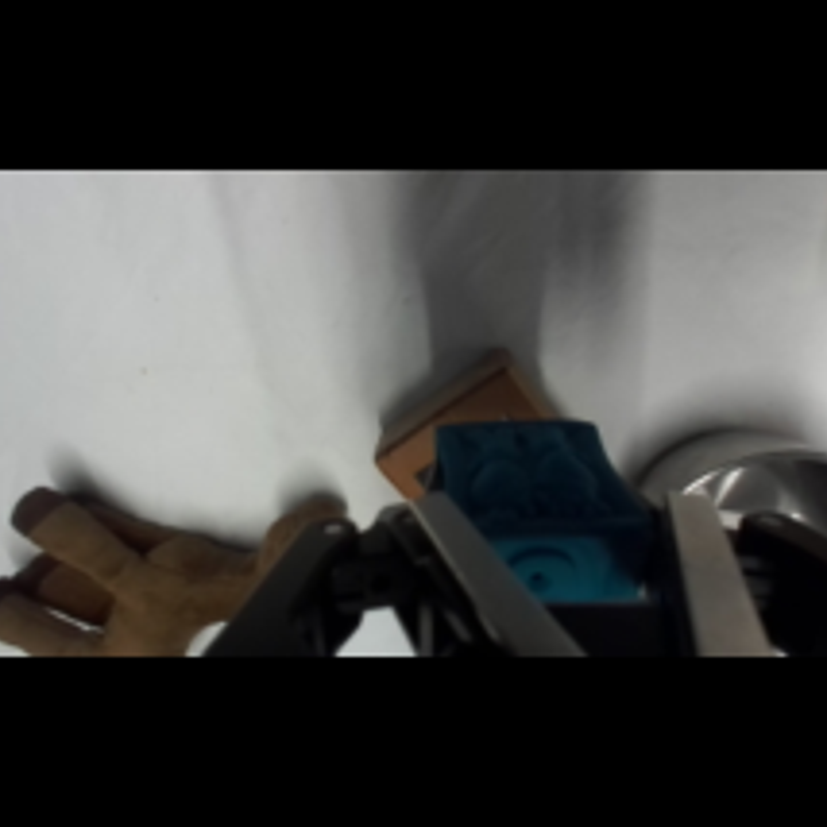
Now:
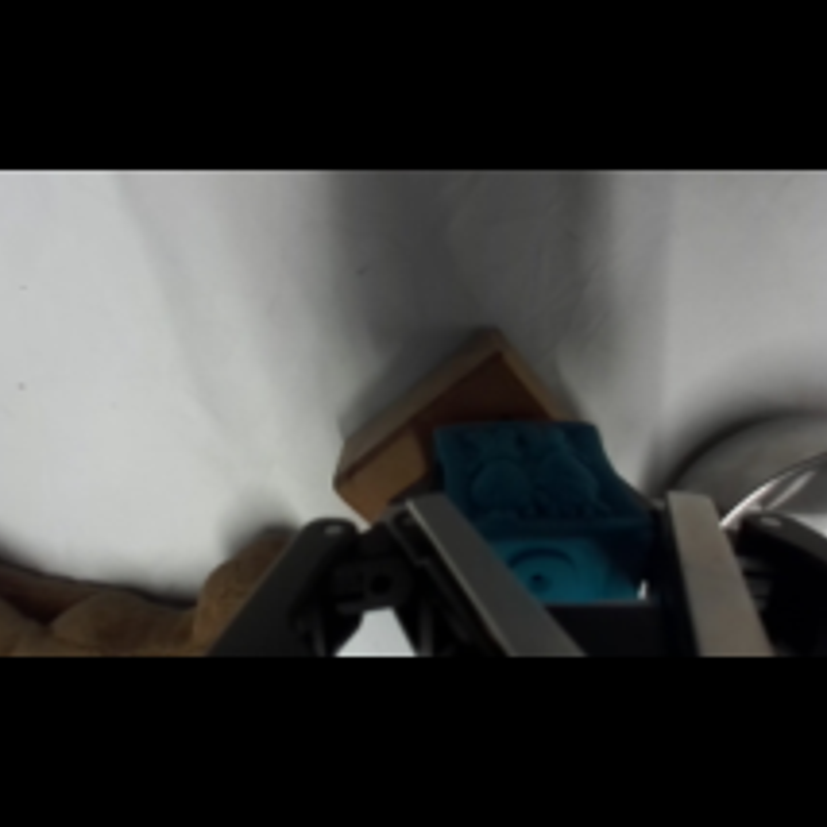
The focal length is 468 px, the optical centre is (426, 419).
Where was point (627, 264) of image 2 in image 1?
[610, 304]
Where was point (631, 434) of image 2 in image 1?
[609, 437]
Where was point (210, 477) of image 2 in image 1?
[275, 449]
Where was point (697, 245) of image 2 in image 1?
[664, 293]
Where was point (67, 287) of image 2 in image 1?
[186, 299]
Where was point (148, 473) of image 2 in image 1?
[228, 443]
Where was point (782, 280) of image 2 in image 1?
[732, 323]
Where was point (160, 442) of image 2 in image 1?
[240, 420]
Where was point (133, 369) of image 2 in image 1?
[226, 362]
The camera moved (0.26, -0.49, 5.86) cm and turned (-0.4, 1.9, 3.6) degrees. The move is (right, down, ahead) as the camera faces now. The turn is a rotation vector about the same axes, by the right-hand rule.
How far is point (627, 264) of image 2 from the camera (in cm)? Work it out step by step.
In image 1: (610, 304)
Lens distortion: small
Corrected for the turn = (610, 304) rotated by (0.4, -1.9, -3.6) degrees = (585, 291)
Shift in x = 585 - 627 = -42 px
Pixels from centre = 585 - 426 = 159 px
Depth = (focal length * move right - pixels from centre * move ahead) / shift = (468 * 0.26 - 159 * 5.86) / (-42) = (121.68 - 931.74) / (-42) = -810.06 / (-42) = 19.3 cm
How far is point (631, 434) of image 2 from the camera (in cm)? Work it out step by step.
In image 1: (609, 437)
Lens distortion: small
Corrected for the turn = (609, 437) rotated by (0.4, -1.9, -3.6) degrees = (592, 423)
Shift in x = 592 - 631 = -39 px
Pixels from centre = 592 - 426 = 166 px
Depth = (focal length * move right - pixels from centre * move ahead) / shift = (468 * 0.26 - 166 * 5.86) / (-39) = (121.68 - 972.76) / (-39) = -851.08 / (-39) = 21.8 cm
